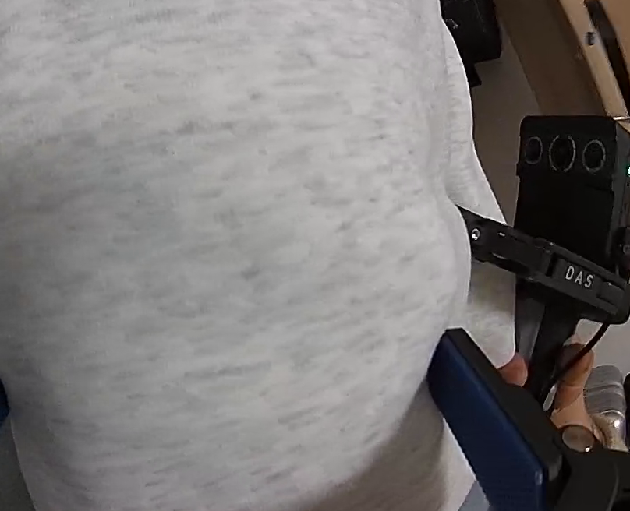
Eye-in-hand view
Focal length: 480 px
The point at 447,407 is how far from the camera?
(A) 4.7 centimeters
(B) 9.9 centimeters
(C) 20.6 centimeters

B

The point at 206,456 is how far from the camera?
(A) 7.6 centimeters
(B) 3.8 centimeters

A

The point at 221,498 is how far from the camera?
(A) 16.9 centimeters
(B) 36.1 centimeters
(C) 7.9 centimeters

C

